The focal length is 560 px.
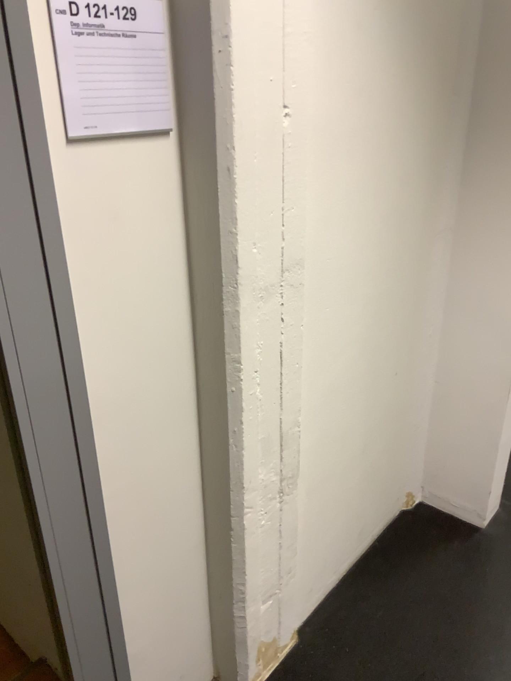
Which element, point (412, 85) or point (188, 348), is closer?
point (188, 348)

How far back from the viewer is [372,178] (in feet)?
4.67

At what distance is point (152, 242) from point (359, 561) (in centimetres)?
147

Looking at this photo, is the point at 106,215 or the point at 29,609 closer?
the point at 106,215

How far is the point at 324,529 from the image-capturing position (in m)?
1.74

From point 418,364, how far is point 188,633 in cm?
113

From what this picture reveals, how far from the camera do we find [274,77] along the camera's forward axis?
103cm

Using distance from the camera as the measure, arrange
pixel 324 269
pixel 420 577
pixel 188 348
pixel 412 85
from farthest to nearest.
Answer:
pixel 420 577 > pixel 412 85 > pixel 324 269 > pixel 188 348

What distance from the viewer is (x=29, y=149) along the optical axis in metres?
0.83

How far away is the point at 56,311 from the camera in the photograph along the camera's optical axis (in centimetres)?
94

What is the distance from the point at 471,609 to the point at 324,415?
886 millimetres

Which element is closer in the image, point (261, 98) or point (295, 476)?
point (261, 98)

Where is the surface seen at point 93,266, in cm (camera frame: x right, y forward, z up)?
(-28, 98, 12)

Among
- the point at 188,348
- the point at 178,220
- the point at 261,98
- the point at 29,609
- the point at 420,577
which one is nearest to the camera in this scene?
the point at 261,98

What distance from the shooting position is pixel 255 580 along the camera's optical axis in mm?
1480

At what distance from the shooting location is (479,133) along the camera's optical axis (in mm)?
1691

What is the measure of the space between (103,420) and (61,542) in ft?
0.82

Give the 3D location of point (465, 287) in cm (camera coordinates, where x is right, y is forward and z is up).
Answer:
(71, 187, 15)

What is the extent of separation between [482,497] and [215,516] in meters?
1.19

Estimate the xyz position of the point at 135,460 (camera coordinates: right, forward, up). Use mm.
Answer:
(-251, 1185, -269)

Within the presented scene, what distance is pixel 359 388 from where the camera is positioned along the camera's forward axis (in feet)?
5.49

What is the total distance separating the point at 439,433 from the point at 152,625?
1256 millimetres

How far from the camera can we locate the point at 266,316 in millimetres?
1198
